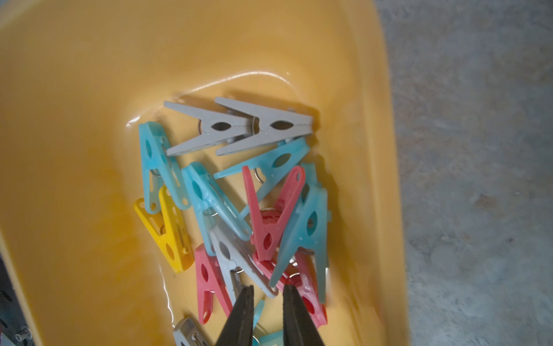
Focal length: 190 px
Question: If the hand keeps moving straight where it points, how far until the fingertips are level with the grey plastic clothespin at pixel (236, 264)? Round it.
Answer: Roughly 2 centimeters

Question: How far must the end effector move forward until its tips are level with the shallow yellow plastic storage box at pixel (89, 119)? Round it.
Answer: Roughly 5 centimeters

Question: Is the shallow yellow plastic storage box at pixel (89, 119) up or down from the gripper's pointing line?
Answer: Up

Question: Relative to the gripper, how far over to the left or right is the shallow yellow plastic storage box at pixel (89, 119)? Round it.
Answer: 11 centimeters to the left

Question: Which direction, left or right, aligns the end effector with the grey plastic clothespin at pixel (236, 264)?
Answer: Left

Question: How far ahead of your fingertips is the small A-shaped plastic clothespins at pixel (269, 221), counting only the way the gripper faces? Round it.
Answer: Roughly 2 centimeters

